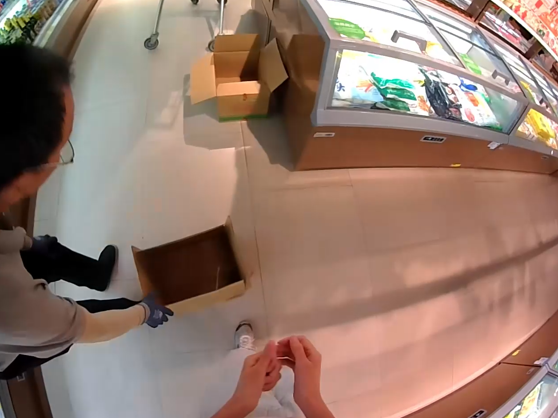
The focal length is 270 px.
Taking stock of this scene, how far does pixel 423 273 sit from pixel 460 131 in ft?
2.880

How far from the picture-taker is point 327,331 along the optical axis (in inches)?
50.09

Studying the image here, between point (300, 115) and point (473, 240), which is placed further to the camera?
point (473, 240)

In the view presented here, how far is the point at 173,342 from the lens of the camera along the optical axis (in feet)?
3.646

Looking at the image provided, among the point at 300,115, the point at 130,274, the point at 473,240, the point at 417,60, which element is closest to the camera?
the point at 417,60

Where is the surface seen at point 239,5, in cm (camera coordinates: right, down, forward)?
(-30.4, -196.2, 206.4)

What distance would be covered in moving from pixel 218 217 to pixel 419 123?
3.852 ft

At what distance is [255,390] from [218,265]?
38.53 inches

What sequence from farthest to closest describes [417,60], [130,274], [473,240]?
[473,240], [130,274], [417,60]

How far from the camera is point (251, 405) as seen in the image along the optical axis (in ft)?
1.102

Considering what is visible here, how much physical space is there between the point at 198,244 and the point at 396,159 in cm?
127.2

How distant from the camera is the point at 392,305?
136.3 centimetres

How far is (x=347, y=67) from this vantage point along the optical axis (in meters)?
1.103

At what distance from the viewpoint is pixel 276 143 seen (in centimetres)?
156.2

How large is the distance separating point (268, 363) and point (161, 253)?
2.741 feet

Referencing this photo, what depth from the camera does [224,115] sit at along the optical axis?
1.486m

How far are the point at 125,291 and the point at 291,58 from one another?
1597mm

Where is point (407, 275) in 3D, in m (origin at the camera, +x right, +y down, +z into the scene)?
(0.753, 0.365, 1.426)

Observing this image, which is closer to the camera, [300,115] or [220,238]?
[220,238]

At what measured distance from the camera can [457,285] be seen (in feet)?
5.072

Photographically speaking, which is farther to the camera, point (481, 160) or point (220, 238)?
point (481, 160)

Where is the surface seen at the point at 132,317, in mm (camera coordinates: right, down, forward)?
(-399, 298, 628)

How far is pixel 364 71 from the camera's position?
111.1 cm
